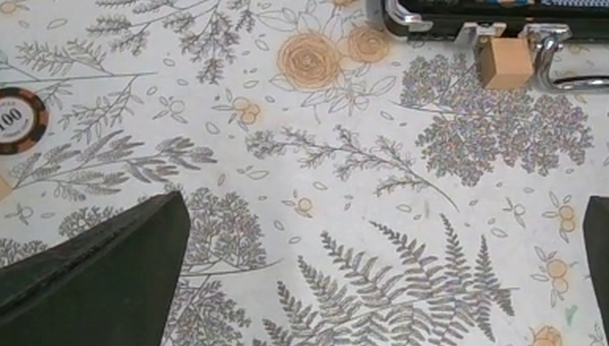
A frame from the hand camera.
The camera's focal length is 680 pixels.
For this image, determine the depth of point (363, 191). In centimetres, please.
Estimated at 40.1 centimetres.
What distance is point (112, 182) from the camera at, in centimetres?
Roughly 39.0 centimetres from the viewpoint.
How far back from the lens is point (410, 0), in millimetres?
About 407 millimetres from the camera.
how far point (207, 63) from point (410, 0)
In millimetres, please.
It's about 130 millimetres.
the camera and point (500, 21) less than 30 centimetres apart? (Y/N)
N
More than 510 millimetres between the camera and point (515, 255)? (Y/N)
N
